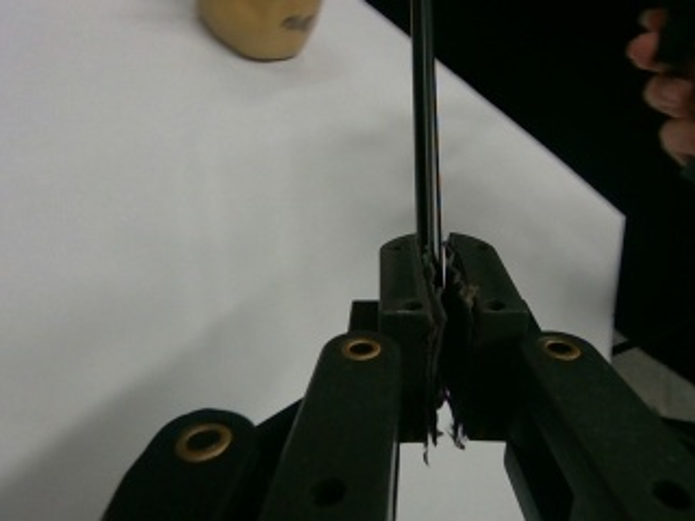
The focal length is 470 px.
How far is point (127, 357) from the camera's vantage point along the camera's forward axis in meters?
0.171

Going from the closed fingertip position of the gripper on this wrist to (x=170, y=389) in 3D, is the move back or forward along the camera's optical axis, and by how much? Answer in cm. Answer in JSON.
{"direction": "forward", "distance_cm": 5.8}

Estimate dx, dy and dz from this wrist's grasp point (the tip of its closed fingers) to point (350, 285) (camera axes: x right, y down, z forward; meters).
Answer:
(-0.017, 0.005, 0.130)

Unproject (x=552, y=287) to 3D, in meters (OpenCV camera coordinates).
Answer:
(0.150, 0.020, 0.332)

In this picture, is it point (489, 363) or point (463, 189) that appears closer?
point (489, 363)

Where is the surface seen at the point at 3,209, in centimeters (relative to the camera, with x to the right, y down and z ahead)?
(-12.7, -1.9, 18.6)

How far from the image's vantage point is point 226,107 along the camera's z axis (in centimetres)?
29.1

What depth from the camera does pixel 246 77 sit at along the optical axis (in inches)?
12.68

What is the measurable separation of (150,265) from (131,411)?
6.1 centimetres

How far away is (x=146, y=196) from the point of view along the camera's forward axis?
220mm

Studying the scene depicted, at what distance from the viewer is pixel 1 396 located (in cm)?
14.8

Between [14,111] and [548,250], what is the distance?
34.4cm

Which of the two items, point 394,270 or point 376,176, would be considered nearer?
point 394,270

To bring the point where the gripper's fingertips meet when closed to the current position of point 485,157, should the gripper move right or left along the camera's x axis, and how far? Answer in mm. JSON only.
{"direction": "right", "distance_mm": 106}

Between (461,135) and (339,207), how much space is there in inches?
7.83

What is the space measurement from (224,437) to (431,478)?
15.6 cm

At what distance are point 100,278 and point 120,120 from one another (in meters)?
0.098

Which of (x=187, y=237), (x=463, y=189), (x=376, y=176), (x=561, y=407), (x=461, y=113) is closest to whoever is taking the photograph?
(x=561, y=407)

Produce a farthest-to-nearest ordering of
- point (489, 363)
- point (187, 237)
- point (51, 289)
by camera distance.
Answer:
point (187, 237), point (51, 289), point (489, 363)

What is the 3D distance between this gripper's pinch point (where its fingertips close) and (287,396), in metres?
0.098

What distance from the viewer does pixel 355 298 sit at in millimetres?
237

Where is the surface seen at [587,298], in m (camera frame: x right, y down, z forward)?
(0.184, 0.029, 0.347)

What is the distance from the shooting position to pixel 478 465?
206 millimetres

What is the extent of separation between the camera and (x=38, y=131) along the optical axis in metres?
0.216

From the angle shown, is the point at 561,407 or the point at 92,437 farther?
the point at 92,437

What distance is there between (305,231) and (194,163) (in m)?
0.065

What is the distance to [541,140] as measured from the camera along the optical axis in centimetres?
55.2
